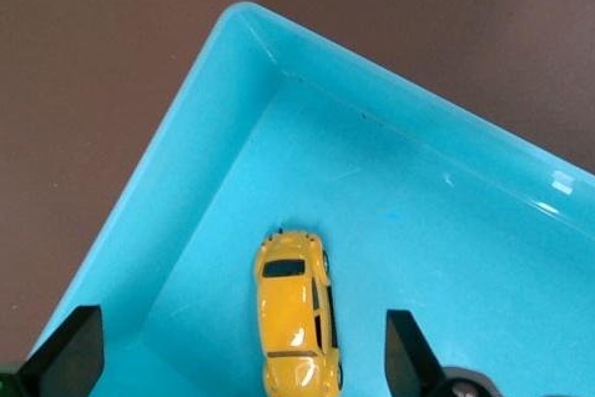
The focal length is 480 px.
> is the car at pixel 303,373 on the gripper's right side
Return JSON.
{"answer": true}
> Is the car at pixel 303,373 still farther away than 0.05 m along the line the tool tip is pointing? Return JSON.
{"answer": true}
